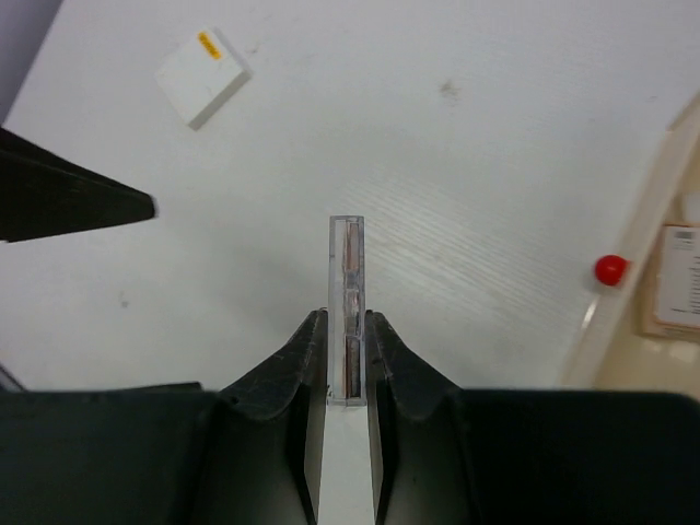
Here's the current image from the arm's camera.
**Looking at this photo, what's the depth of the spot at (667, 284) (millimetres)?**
The camera is 248 mm from the spot at (667, 284).

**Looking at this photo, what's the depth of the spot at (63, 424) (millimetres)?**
The camera is 33 mm from the spot at (63, 424).

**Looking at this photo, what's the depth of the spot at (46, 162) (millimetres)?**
The camera is 164 mm from the spot at (46, 162).

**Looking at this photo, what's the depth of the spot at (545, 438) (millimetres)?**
The camera is 31 mm from the spot at (545, 438).

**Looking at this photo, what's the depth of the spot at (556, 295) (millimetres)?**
The camera is 299 mm from the spot at (556, 295).

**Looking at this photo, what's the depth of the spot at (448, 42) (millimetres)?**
The camera is 348 mm from the spot at (448, 42).

